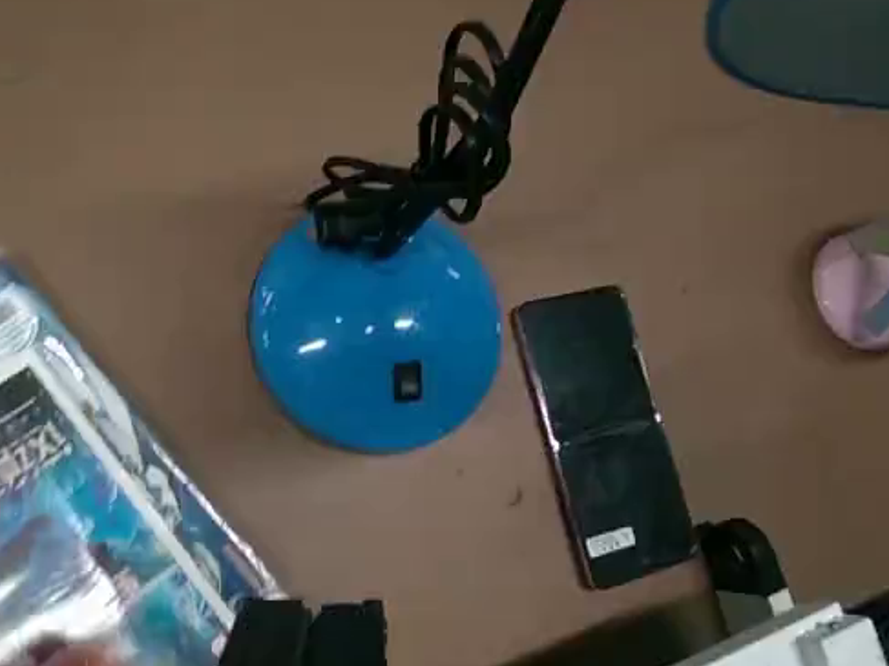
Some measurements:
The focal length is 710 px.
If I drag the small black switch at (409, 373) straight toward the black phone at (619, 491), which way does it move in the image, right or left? right
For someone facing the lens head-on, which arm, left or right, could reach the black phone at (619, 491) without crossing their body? left
